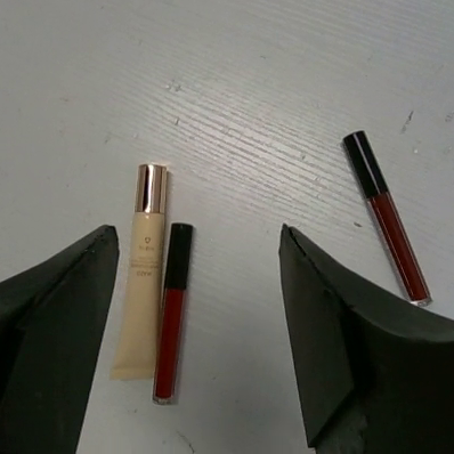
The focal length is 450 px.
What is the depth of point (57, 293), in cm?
9.5
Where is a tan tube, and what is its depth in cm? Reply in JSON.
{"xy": [134, 363], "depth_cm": 26.2}
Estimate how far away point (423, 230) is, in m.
0.257
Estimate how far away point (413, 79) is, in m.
0.269
